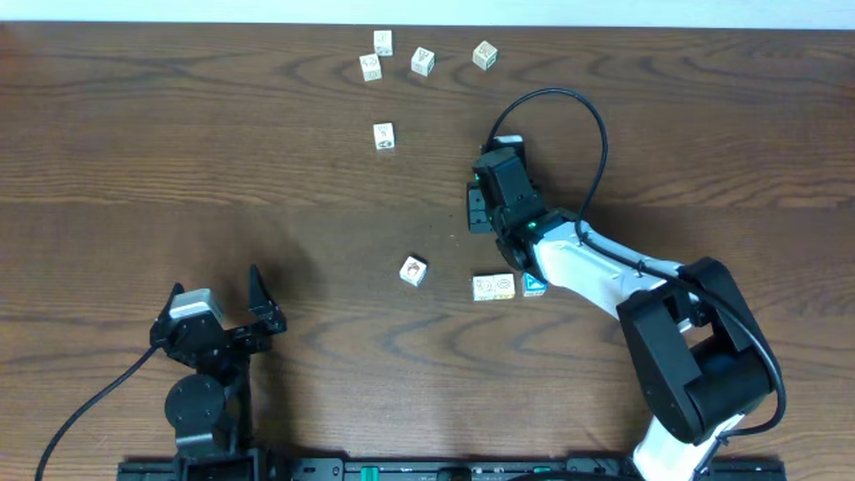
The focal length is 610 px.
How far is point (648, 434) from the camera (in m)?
0.628
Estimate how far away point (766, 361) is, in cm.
48.4
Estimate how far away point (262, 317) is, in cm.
70.9
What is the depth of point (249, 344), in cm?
70.9
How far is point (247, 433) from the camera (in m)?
0.660
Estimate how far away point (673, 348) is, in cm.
47.7
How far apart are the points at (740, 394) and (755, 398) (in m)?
0.018
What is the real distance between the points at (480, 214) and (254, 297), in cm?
32.8
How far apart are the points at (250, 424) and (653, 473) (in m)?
0.441
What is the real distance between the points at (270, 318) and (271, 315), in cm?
0.3
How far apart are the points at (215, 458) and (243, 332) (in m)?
0.135
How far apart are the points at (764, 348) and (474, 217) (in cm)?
43.6
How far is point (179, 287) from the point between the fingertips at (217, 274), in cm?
4.8
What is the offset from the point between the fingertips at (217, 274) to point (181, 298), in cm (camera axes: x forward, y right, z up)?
-0.3, -4.3, -2.9
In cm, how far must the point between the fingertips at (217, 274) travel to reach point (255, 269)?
5.4
